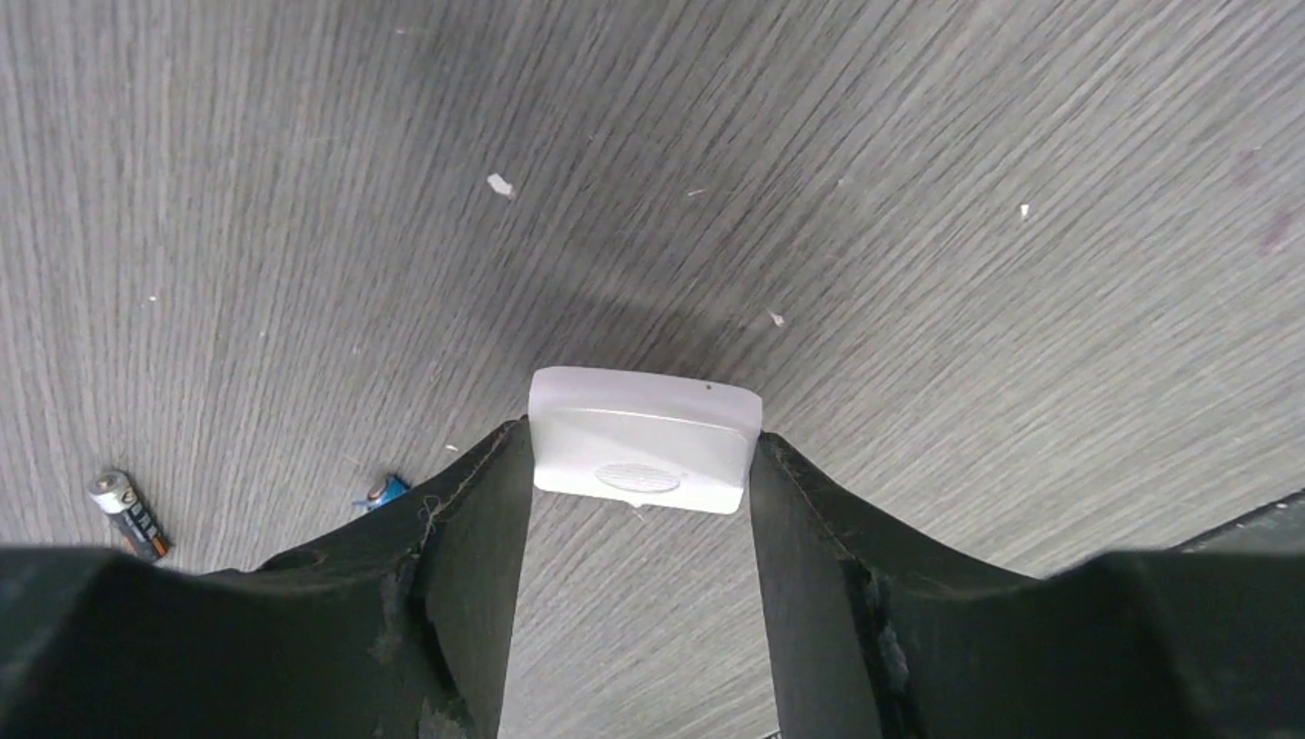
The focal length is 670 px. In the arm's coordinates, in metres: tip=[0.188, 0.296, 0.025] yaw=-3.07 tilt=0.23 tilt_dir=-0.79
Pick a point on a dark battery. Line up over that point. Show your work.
Dark battery: at (116, 496)
Where the gripper would land: (642, 447)
Gap right in the picture ~ -0.164 m
Gap up in the picture ~ -0.051 m
Picture right, in the arm's axes = (cos(yaw), sin(yaw)) = (cos(-3.07), sin(-3.07)) = (-0.997, -0.072)
Picture up, in the arm's axes = (-sin(yaw), cos(yaw)) = (0.072, -0.997)
Move = gap right * picture right + gap up * picture up = -0.164 * (-0.997, -0.072) + (-0.051) * (0.072, -0.997) = (0.160, 0.063) m
Target = tip + move = (0.188, 0.296) + (0.160, 0.063) = (0.348, 0.359) m
Length of the move = sqrt(0.160**2 + 0.063**2) = 0.172 m
Lined up already (within 0.02 m)? 0.172 >= 0.02, so no
